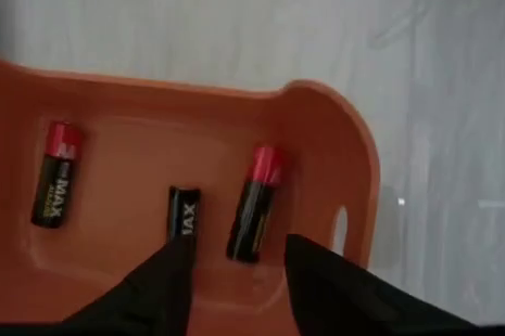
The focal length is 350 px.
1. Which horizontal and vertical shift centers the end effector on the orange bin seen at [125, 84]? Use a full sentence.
Depth aside, aligning with the orange bin seen at [125, 84] needs a move of 3.9 cm to the left and 4.8 cm up.
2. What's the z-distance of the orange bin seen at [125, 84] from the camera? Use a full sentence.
From the lens, the orange bin seen at [125, 84] is about 12.8 cm away.
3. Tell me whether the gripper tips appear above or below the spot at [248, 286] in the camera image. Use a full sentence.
In the camera image, the gripper tips are above the spot at [248, 286].
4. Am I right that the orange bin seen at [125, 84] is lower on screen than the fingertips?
No.
